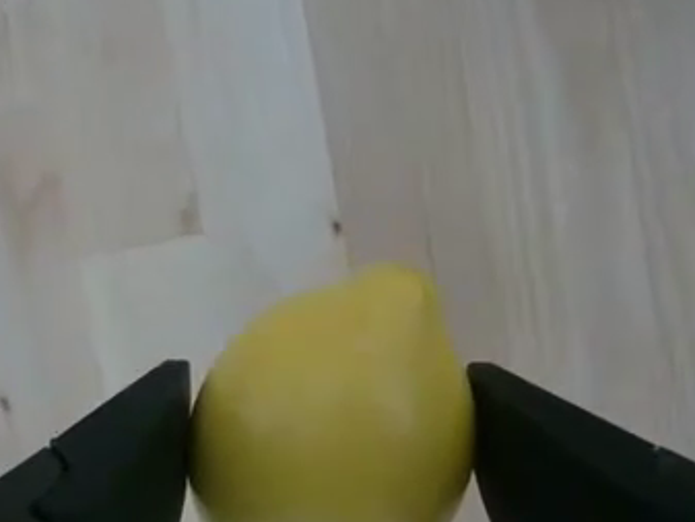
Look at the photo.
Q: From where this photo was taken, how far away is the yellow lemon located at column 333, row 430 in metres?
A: About 0.083 m
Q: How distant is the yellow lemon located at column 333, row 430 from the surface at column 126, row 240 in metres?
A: About 0.161 m
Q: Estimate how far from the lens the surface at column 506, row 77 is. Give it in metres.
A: About 0.218 m
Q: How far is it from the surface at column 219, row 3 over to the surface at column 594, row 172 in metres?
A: About 0.132 m
